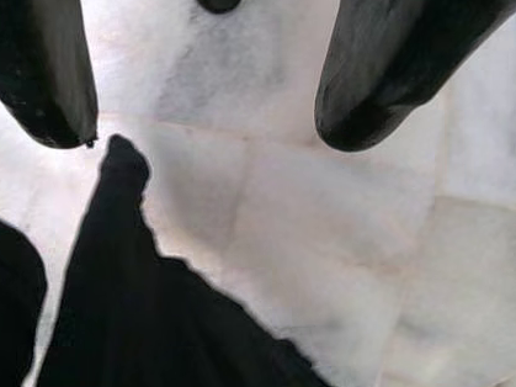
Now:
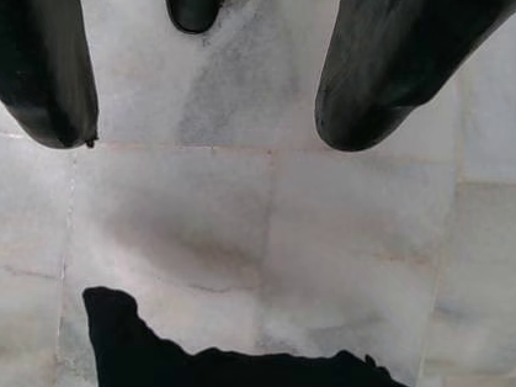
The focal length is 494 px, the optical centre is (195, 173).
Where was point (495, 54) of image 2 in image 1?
[488, 69]
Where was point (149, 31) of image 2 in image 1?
[139, 2]
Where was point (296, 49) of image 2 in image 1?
[284, 39]
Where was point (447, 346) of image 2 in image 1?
[406, 363]
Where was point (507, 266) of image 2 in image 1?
[478, 289]
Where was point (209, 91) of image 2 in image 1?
[192, 70]
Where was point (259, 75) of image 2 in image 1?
[244, 60]
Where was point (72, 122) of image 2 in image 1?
on the gripper
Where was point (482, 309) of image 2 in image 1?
[446, 330]
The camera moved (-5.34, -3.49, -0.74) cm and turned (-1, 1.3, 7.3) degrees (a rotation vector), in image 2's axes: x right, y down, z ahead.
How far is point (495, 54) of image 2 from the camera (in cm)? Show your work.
Match in image 1: (488, 69)
Lens distortion: small
Without the rotation = (488, 69) rotated by (1, -1.3, -7.3) degrees = (458, 26)
Shift in x = 458 − 495 = -37 px
Pixels from centre = 458 − 195 = 263 px
Depth = (focal length × move right − pixels from centre × move ahead) ÷ shift = (494 × (-5.34) − 263 × (-0.74)) ÷ (-37) = (-2637.96 − (-194.62)) ÷ (-37) = -2443.34 ÷ (-37) = 66.0 cm
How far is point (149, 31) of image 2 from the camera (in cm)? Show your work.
Match in image 1: (139, 2)
Lens distortion: small
Without the rotation = (139, 2) rotated by (1, -1.3, -7.3) degrees = (105, 1)
Shift in x = 105 − 149 = -44 px
Pixels from centre = 105 − 195 = -90 px
Depth = (focal length × move right − pixels from centre × move ahead) ÷ shift = (494 × (-5.34) − (-90) × (-0.74)) ÷ (-44) = (-2637.96 − 66.6) ÷ (-44) = -2704.56 ÷ (-44) = 61.5 cm
